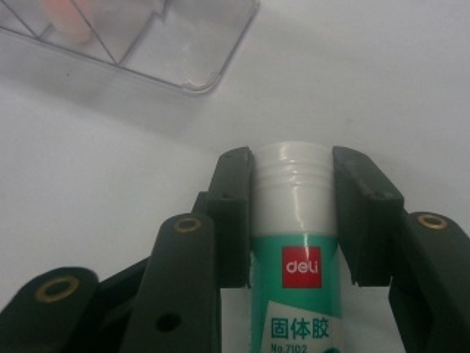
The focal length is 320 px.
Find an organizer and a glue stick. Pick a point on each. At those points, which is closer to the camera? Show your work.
Organizer: pixel (168, 40), depth ≈ 14.1 cm
Glue stick: pixel (295, 283), depth ≈ 7.0 cm
Comparison: 7.0 < 14.1
Answer: glue stick
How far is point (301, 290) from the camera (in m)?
0.069
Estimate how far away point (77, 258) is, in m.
0.109
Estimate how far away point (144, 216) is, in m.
0.114
